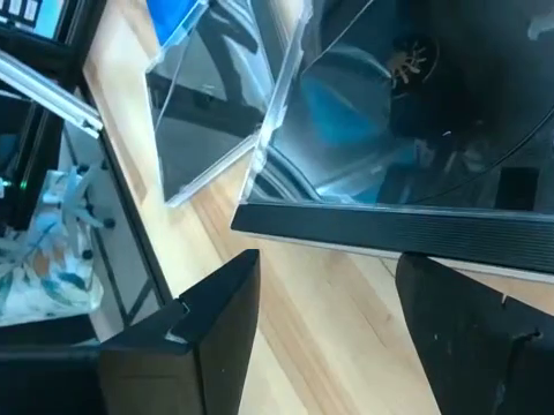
Question: How far away from the viewer does the surface at (237, 284) sit?
Answer: roughly 8 cm

Question: Estimate depth: the surface at (316, 285).
Answer: roughly 19 cm

Question: Which one is closer to the lens, the surface at (297, 75) or the surface at (197, 157), in this image?
Answer: the surface at (297, 75)

Question: Order the surface at (322, 57) and the surface at (155, 68) by distance to the camera: which is closest?
Answer: the surface at (322, 57)

Question: In three-dimensional space, how far apart are the surface at (297, 75) and the surface at (316, 285)?
Answer: roughly 10 cm

Question: What's the as-the-crow-flies distance from the surface at (237, 284) to the surface at (462, 293)?
Answer: roughly 5 cm

